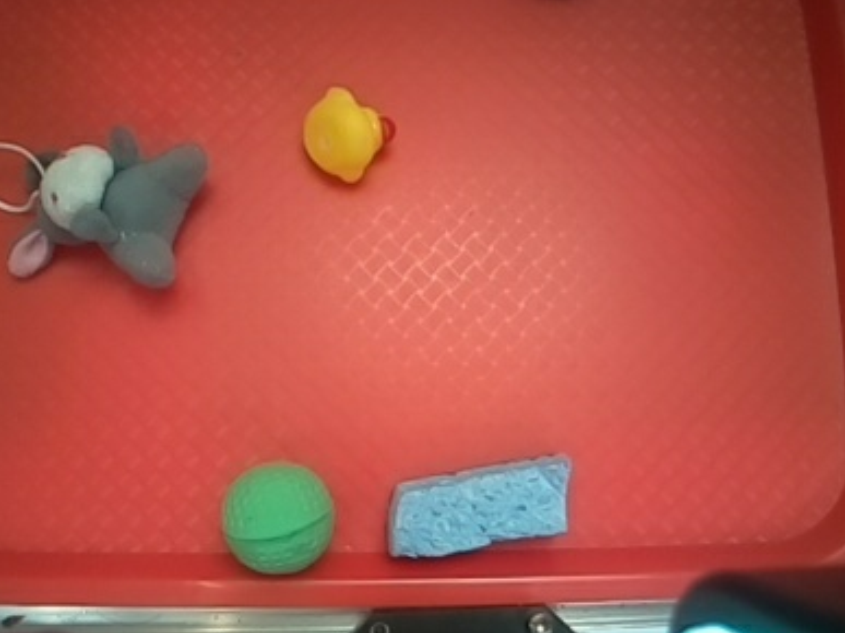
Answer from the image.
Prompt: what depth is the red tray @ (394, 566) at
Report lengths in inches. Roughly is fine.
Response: Close to 10 inches.

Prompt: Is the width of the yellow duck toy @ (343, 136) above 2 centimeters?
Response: yes

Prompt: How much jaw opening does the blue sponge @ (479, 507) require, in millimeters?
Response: It measures about 27 millimeters.

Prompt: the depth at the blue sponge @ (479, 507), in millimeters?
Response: Close to 258 millimeters.

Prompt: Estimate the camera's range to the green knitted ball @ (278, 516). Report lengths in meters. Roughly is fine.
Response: Roughly 0.25 meters from the viewpoint.

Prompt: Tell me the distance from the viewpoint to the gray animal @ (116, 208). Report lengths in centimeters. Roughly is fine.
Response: It's 26 centimeters away.

